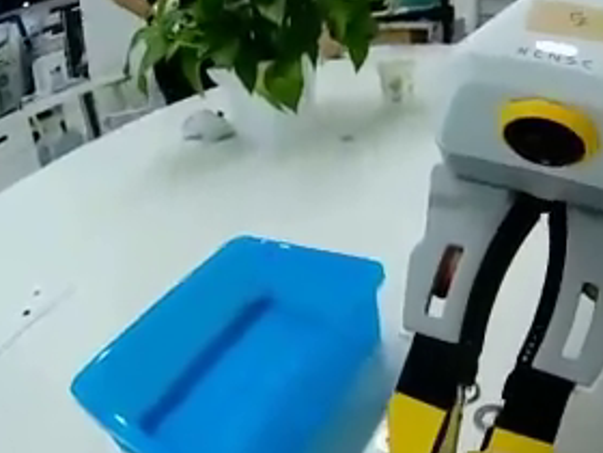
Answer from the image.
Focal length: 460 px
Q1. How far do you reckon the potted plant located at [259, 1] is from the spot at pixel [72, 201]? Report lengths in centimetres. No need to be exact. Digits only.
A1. 41

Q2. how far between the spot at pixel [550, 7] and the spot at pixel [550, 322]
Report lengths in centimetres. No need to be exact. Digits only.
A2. 10

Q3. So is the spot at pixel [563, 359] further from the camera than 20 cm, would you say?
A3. No

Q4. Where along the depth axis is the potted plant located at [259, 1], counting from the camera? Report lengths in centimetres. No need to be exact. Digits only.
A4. 53

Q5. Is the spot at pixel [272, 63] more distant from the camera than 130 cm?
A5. No

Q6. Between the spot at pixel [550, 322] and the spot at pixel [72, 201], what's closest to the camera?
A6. spot at pixel [550, 322]

